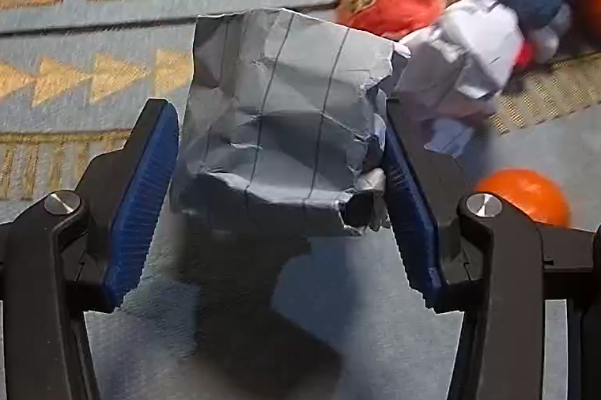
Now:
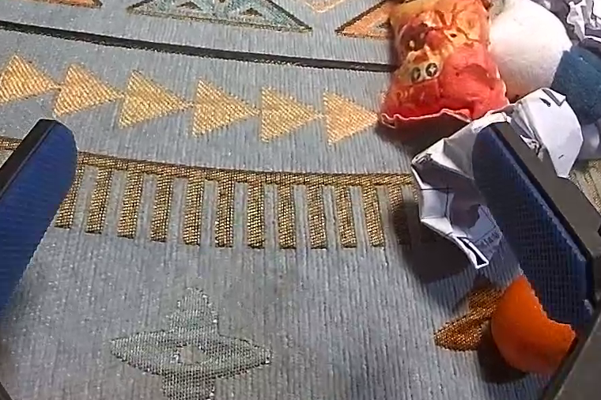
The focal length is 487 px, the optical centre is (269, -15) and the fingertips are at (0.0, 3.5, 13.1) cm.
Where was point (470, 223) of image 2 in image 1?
[427, 138]
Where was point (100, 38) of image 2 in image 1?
[65, 29]
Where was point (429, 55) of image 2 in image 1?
out of view
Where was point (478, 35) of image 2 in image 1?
out of view
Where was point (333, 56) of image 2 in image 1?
[280, 3]
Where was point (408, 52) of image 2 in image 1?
out of view
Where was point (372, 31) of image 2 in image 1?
out of view
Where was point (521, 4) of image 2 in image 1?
out of view
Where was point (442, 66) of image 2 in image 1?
out of view
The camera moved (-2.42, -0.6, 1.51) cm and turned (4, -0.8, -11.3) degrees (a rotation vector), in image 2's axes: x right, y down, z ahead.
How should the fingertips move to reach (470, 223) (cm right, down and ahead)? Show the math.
Same point in image 1: (427, 138)
Lens distortion: too large to triangulate
Depth by eye ≈ 13.9 cm
Right of the camera ≈ 6.7 cm
Down from the camera ≈ 7.9 cm
Offset = (right, down, depth) - fingertips = (6.7, 7.9, 13.9) - (0.0, 3.5, 13.1) = (6.7, 4.4, 0.8) cm
Would the fingertips close on that exact spot? no
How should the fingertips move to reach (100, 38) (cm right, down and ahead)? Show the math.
Same point in image 1: (65, 29)
Lens distortion: too large to triangulate
Depth by eye ≈ 20.1 cm
Right of the camera ≈ -7.3 cm
Down from the camera ≈ 2.3 cm
Offset = (right, down, depth) - fingertips = (-7.3, 2.3, 20.1) - (0.0, 3.5, 13.1) = (-7.3, -1.2, 7.0) cm
Would the fingertips close on that exact spot? no
